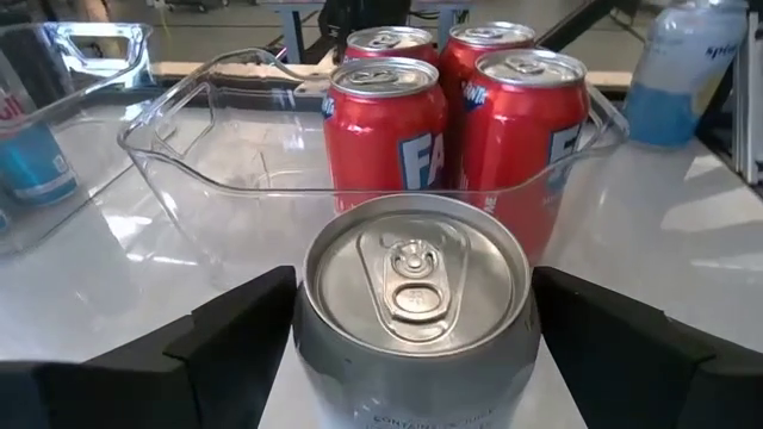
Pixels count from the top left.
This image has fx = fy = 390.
1. the depth at the blue soda can seen at 698,31?
Options: 31.4 cm | 110.9 cm | 59.0 cm
31.4 cm
2. For the red can seen at 385,109, what's the left/right correction for the gripper?
Left 1.0 cm.
3. Need to align with the blue soda can seen at 698,31: what's my horizontal and vertical correction?
Options: right 24.7 cm, up 9.2 cm | left 24.7 cm, down 9.2 cm | left 24.7 cm, up 9.2 cm | right 24.7 cm, down 9.2 cm
right 24.7 cm, up 9.2 cm
4. Quick check: fingertips to the red can seen at 385,109, along the approach axis, how far?
Options: 4.2 cm | 6.1 cm | 8.7 cm | 12.4 cm
8.7 cm
